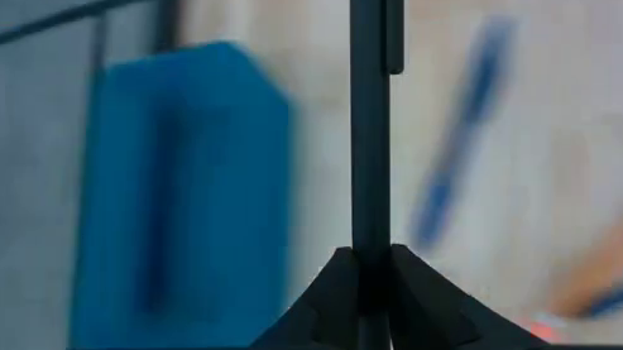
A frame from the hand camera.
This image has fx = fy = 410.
(1) how far away is pixel <482, 315> from the camera in this shot
(in cm) Reply in plain English.
Solution: In camera coordinates, pixel <482, 315> has a depth of 6.5 centimetres.
(2) If I'm looking through this camera, how far away is pixel <296, 133>? (in cm) Reply in plain English.
Solution: The distance between the lens and pixel <296, 133> is 27.6 centimetres.
(3) Which is farther away in this picture, pixel <431, 307> or pixel <296, 226>? Reply in plain English.
Solution: Of pixel <431, 307> and pixel <296, 226>, the camera is farther from pixel <296, 226>.
